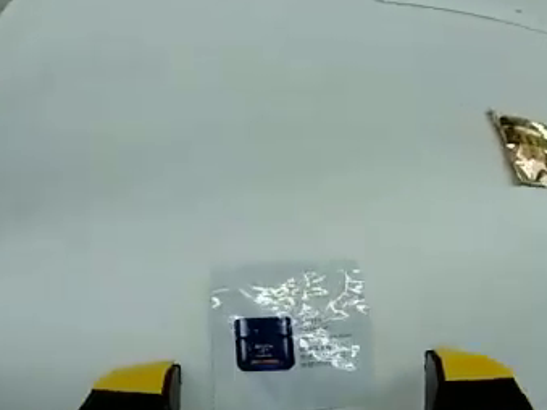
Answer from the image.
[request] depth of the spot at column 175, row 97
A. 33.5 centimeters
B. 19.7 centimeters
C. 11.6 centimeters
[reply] B. 19.7 centimeters
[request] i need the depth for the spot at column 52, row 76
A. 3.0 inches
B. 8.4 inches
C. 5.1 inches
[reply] B. 8.4 inches
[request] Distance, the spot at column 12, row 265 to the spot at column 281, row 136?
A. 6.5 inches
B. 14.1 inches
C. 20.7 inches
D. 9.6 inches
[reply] A. 6.5 inches
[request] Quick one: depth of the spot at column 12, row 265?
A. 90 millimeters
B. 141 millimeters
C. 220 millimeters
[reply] B. 141 millimeters
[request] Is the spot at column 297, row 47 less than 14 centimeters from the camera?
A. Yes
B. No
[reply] B. No
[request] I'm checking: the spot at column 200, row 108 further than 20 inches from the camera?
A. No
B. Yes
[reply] A. No
